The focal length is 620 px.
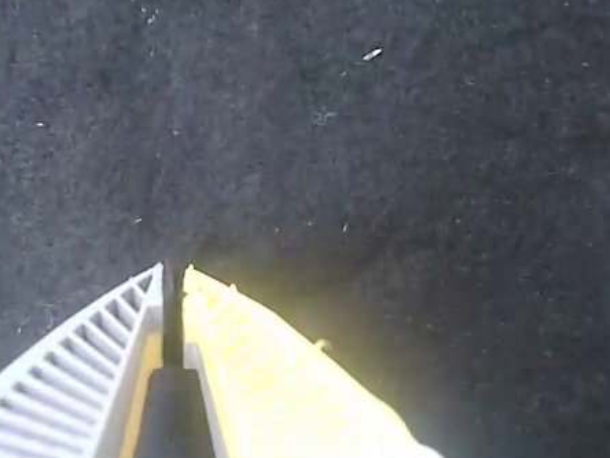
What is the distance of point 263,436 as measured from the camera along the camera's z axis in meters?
0.08

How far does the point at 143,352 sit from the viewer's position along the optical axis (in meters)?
0.10

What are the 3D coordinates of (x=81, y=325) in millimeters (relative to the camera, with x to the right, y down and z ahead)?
(-37, 16, 101)

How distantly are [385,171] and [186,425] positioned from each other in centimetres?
6.7

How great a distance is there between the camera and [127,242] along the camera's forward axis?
131mm

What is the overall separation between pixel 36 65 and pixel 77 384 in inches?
2.91

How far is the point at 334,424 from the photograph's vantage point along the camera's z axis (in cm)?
8.6

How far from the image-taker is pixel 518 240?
0.14 metres

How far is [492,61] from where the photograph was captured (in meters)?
0.14

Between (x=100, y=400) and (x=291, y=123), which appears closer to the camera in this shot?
(x=100, y=400)

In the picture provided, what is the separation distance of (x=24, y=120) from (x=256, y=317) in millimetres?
68

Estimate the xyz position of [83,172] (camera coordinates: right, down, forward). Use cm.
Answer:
(-4.8, -1.2, 13.0)

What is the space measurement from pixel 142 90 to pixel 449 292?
0.259 feet

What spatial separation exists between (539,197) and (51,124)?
10.6cm

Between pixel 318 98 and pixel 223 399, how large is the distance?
0.232 ft

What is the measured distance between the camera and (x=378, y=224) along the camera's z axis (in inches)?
5.39

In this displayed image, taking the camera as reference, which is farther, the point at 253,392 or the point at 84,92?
the point at 84,92

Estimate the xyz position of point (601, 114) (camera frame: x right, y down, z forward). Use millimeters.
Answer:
(63, -25, 141)

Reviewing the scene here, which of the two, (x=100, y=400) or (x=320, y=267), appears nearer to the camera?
(x=100, y=400)

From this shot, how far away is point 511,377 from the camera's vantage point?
0.14 m

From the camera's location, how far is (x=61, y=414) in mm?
84
